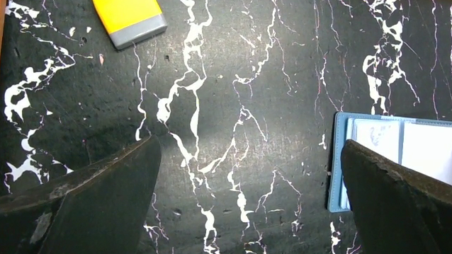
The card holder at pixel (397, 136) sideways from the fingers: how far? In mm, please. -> right: 158
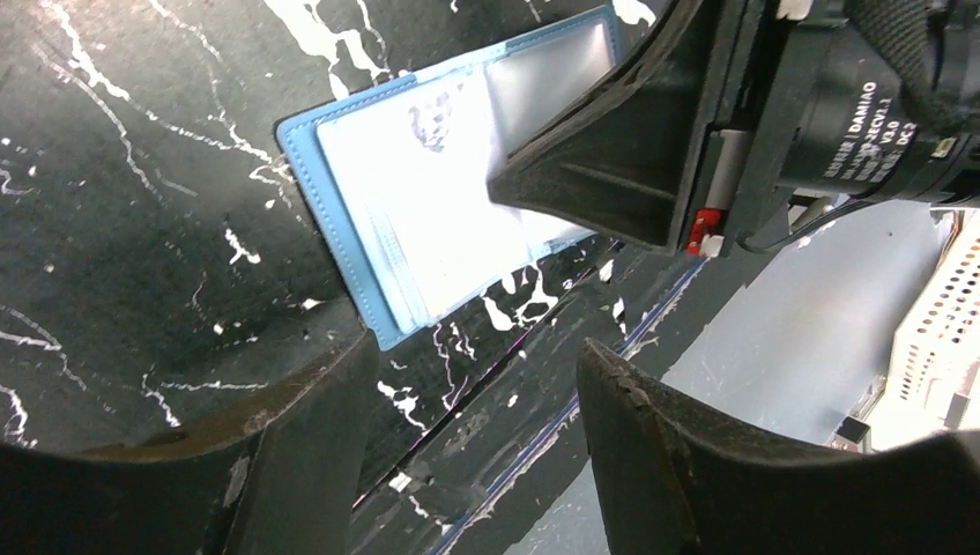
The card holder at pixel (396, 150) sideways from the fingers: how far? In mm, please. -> left: 31
